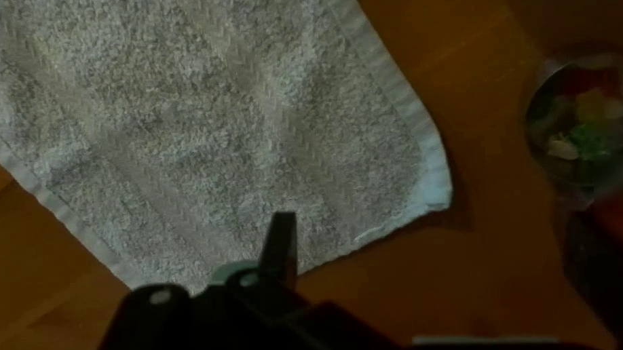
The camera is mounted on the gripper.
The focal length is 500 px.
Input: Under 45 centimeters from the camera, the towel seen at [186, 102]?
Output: yes
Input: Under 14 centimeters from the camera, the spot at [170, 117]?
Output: no
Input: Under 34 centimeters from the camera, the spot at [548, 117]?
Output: yes
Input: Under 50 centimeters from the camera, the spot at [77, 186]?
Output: yes
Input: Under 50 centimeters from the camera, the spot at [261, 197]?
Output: yes
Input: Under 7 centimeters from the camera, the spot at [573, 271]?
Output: no
